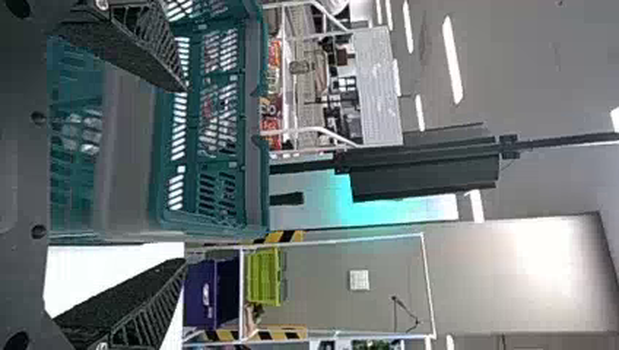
Along the viewing direction, how far away is the point at (596, 188), in m?
2.01 meters
At what distance from the camera does the point at (419, 78) appear, in m?
6.11 meters
What depth would a depth sensor at the camera report for the point at (498, 318), in m?
1.94 meters
